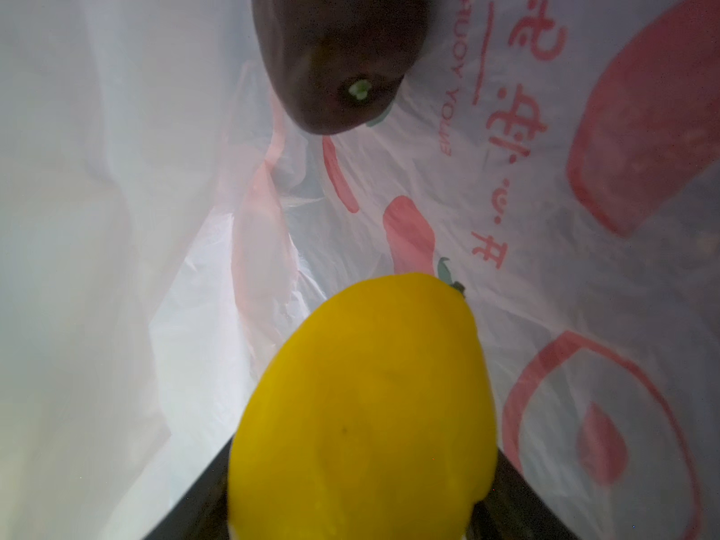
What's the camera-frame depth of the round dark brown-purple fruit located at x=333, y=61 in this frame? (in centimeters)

Roughly 8.2 cm from the viewpoint.

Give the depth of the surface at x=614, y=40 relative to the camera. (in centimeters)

Roughly 6.2 cm.

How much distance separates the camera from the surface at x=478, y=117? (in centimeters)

About 9.1 cm from the camera.

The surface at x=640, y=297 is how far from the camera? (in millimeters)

Depth: 81 mm.

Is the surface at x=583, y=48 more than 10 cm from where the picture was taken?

No

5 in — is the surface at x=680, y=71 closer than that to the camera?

Yes

